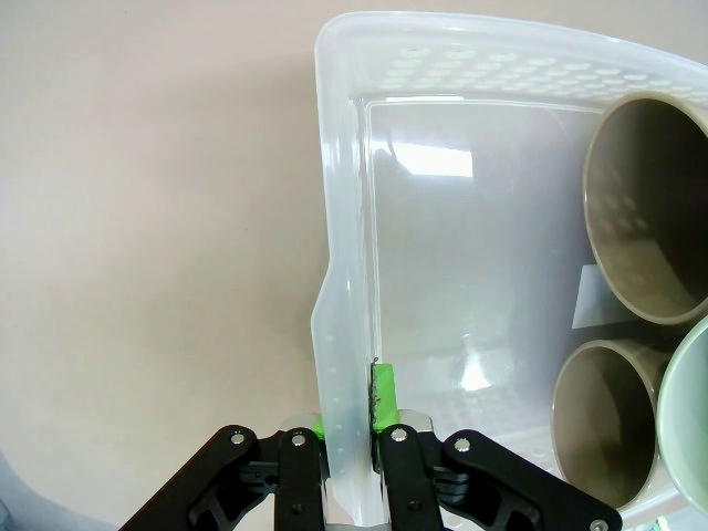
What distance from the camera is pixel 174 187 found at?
0.195 metres

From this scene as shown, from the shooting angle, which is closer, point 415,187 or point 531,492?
point 531,492

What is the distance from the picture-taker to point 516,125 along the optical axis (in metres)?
0.173

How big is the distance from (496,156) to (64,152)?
0.803 feet

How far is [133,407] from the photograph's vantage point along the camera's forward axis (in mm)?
250

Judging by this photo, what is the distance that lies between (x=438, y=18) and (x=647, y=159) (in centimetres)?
12.3

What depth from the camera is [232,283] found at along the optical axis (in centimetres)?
21.1

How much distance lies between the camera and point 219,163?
0.190 metres

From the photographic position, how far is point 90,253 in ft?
0.696

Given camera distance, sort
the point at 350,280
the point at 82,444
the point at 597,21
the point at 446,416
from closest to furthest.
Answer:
the point at 350,280 < the point at 597,21 < the point at 446,416 < the point at 82,444

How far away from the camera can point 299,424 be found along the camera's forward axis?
114 millimetres

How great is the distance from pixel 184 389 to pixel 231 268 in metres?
0.097

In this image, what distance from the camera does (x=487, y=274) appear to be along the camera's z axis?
0.199 metres

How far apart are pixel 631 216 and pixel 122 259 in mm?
277

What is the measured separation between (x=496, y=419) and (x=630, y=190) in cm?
15.6

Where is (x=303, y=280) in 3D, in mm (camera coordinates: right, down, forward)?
(-26, 5, 208)

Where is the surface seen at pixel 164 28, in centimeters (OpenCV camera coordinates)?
(-9.9, -12.8, 16.7)

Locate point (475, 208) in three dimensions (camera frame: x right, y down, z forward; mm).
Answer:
(59, -31, 188)

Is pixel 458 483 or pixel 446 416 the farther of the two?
pixel 446 416

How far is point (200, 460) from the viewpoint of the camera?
89 mm

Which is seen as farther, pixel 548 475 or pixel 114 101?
pixel 114 101

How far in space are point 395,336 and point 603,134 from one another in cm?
14.4

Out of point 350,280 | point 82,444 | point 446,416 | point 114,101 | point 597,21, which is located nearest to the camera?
point 350,280
